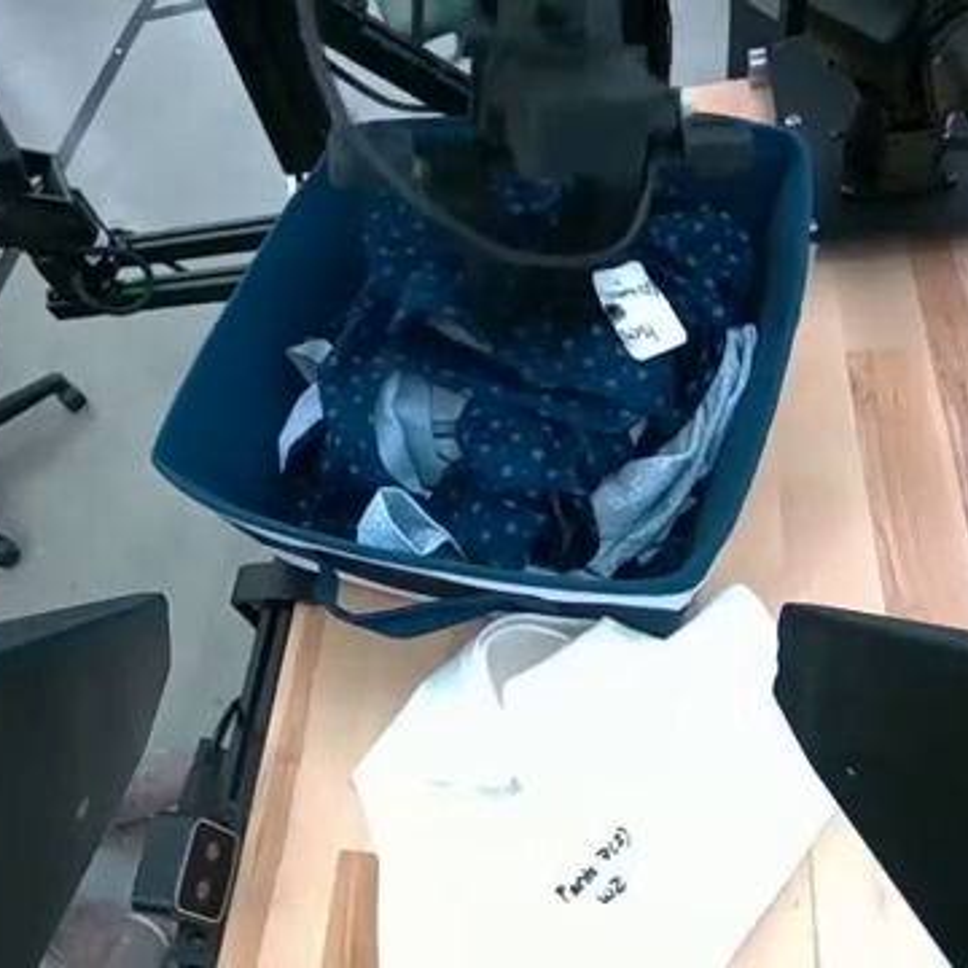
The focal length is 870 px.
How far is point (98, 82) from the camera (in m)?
2.86
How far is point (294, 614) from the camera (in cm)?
53.0
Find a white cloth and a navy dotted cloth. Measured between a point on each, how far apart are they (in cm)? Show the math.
White cloth: at (595, 802), depth ≈ 39.9 cm
Navy dotted cloth: at (501, 332), depth ≈ 44.0 cm
Difference in the image plane ≈ 22.7 cm
Depth difference = 44.0 - 39.9 = 4.1 cm
Straight-line distance = sqrt(difference in the image plane^2 + depth difference^2) = sqrt(22.7^2 + 4.1^2) = 23.1 cm
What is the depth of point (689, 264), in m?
0.45
